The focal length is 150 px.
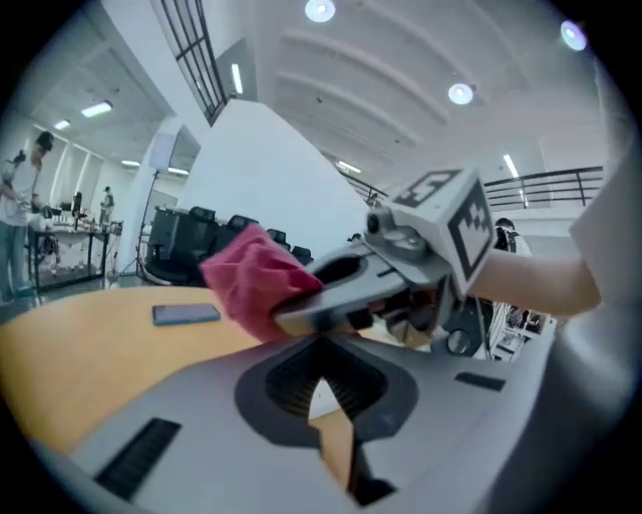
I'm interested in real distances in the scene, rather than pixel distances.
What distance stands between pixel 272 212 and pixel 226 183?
3.589ft

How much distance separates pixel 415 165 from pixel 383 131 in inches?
97.55

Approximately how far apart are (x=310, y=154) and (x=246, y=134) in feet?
4.836

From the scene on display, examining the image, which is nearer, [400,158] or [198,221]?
[198,221]

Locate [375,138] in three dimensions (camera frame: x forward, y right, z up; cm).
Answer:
(651.3, 297.5, 640.2)

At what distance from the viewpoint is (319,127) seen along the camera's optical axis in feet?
21.448

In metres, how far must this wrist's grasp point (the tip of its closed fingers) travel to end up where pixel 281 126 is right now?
4.088

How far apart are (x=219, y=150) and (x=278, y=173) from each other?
1360mm

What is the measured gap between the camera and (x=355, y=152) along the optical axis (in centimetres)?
781.5

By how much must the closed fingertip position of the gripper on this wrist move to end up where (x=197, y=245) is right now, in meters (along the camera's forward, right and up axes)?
(1.450, -1.503, 0.217)

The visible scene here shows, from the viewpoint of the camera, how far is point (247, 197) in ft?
8.677

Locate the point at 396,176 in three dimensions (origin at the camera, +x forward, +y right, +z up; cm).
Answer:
(777.2, 457.6, 490.2)

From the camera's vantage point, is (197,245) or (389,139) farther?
(389,139)

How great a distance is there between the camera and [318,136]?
7155mm

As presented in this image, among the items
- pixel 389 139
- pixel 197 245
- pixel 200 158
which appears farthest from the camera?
pixel 389 139

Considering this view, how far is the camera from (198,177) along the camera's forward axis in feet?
7.512

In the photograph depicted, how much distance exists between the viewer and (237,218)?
1.536 m

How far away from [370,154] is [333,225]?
750.6 centimetres

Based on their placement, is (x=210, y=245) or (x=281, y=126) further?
(x=281, y=126)

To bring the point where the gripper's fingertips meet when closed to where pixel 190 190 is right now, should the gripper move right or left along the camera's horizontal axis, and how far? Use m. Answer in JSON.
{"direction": "left", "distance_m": 2.515}

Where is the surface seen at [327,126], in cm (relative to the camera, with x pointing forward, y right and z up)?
(638.5, 41.9, 682.3)

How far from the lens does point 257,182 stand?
2.680m

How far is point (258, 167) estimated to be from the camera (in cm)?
265.9

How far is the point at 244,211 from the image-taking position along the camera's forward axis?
2.650m

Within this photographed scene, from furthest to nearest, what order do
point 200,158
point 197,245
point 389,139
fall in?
1. point 389,139
2. point 200,158
3. point 197,245

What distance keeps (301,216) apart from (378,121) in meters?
6.887
